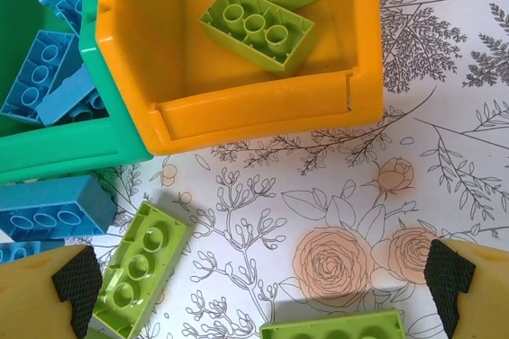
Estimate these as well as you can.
Input: To line the hand up with the blue lego @ x=52, y=58, how far left or right, and how far up or down (cm)?
Output: 13.7 to the left; 1.4 up
Input: For the next grasp on the blue plastic brick @ x=68, y=207, shift left or shift right?
Output: left
Input: What forward advance puts the fingertips level with the blue plastic brick @ x=68, y=207 (cm)?
Output: 8.8
Input: Looking down the gripper's axis, how far ahead of the tips is the blue lego @ x=52, y=58 (cm)?
Output: 16.1
